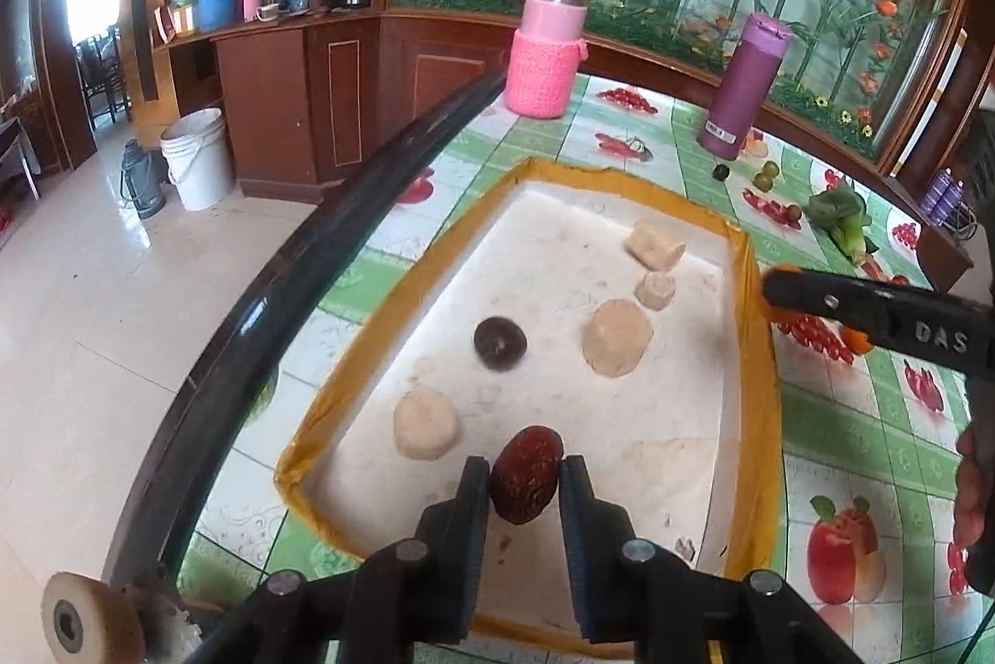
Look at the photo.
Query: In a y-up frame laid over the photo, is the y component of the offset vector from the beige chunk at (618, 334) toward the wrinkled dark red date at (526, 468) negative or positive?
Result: Negative
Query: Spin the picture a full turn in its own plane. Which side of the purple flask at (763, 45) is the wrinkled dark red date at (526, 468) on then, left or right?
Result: Left
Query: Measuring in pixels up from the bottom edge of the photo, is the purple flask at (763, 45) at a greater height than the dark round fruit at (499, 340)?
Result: Yes
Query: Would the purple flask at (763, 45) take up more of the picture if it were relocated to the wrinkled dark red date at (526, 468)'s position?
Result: Yes
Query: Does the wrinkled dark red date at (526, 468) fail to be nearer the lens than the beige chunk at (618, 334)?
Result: No
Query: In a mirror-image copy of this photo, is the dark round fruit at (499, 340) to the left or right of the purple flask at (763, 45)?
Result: Right
